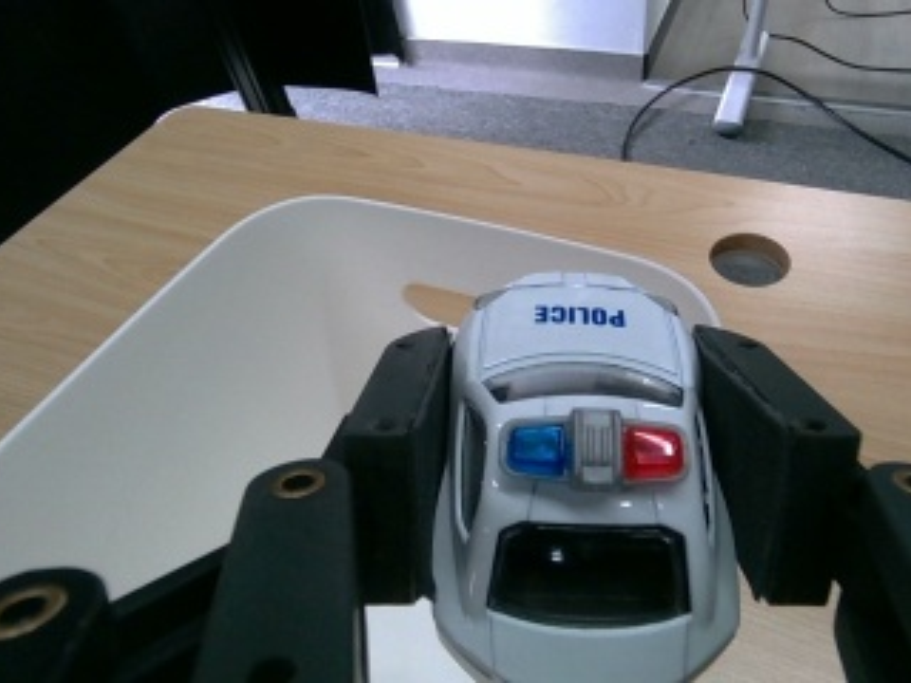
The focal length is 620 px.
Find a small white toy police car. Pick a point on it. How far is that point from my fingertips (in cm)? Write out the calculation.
Where the fingertips would meet: at (566, 376), depth ~ 11.2 cm
Small white toy police car: at (587, 556), depth ~ 7.6 cm
Forward = object depth - fingertip depth = 7.6 - 11.2 = -3.6 cm
Right of the fingertips ~ 0.0 cm
Down from the fingertips ~ 2.0 cm
Straight-line distance = sqrt(forward**2 + right**2 + down**2) = sqrt((-3.6)**2 + 0.0**2 + 2.0**2) = 4.1 cm
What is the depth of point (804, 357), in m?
0.346
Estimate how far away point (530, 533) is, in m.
0.076
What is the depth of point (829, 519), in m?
0.073
